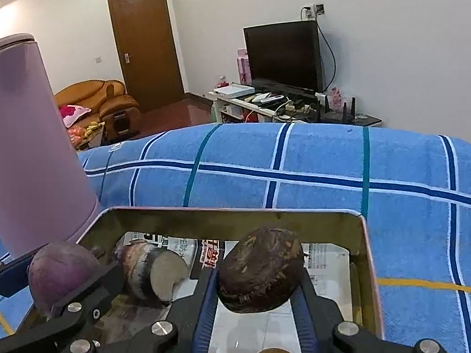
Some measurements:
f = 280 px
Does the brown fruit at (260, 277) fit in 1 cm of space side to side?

nope

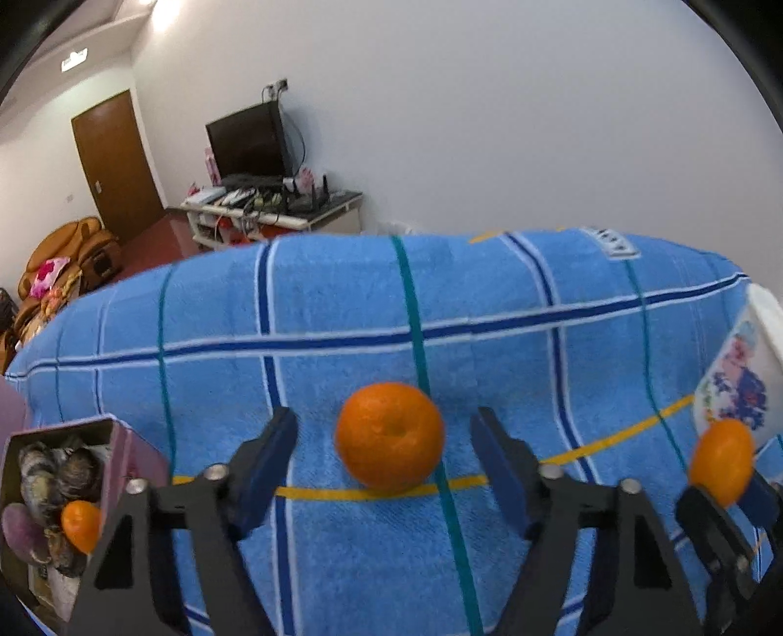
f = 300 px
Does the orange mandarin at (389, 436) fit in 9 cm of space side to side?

yep

